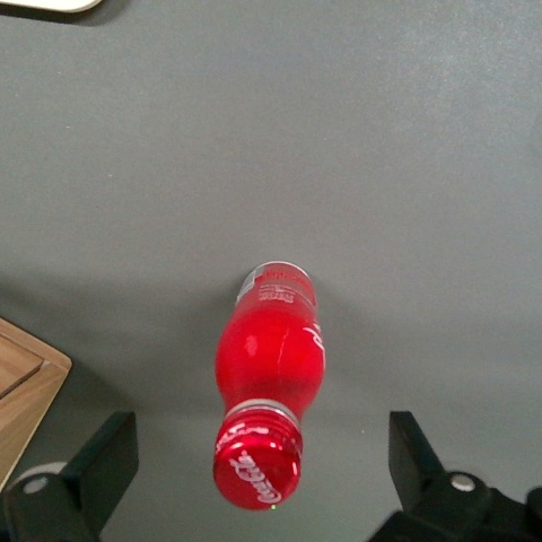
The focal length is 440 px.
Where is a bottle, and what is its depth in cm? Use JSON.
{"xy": [271, 352], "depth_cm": 17.7}
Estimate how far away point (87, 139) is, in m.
0.285
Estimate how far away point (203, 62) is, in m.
0.275
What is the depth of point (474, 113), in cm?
28.3
